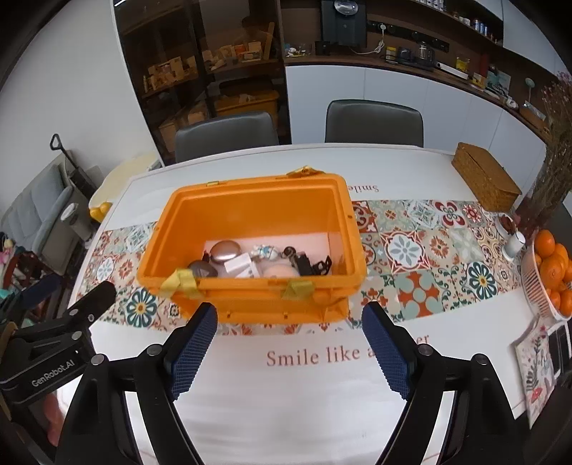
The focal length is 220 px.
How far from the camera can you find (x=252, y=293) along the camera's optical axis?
0.831 ft

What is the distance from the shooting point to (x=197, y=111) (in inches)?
42.43

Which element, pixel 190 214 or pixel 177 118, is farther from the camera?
pixel 177 118

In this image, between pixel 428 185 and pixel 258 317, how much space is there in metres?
0.563

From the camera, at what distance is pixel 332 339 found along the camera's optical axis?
324mm

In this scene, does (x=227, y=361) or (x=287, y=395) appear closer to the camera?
(x=287, y=395)

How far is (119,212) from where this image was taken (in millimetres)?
574

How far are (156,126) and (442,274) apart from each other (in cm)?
154.7

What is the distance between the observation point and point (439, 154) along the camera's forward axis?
0.634m

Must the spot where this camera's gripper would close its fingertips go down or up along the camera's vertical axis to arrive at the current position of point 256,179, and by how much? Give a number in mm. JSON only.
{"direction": "up", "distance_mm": 145}

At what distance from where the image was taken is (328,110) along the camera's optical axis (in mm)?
642

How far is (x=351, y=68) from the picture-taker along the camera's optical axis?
2.518ft

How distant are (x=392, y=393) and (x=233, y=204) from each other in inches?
16.09

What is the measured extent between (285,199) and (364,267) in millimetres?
183

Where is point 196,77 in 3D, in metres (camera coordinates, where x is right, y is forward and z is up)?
(-0.495, 0.840, 0.898)

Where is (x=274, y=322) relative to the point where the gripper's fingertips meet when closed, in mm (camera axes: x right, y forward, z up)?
(-24, 205, -83)

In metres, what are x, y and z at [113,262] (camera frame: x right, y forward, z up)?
(-0.474, 0.452, -0.041)

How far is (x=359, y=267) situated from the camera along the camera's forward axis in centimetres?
23.4

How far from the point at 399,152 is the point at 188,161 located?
2.408ft

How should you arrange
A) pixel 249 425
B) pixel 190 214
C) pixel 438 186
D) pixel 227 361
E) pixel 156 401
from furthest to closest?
pixel 438 186 → pixel 190 214 → pixel 227 361 → pixel 249 425 → pixel 156 401

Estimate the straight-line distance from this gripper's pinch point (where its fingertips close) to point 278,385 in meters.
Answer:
0.235

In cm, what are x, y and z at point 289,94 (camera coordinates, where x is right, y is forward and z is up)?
(0.1, 88.6, 73.8)

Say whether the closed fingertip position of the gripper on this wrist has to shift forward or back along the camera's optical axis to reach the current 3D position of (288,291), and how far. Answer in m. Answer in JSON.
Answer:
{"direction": "forward", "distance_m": 0.094}

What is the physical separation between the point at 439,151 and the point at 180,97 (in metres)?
1.468

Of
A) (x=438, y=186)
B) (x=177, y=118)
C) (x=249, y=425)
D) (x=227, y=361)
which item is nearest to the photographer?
(x=249, y=425)

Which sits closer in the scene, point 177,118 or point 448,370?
point 448,370

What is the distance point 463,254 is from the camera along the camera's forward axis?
38.6cm
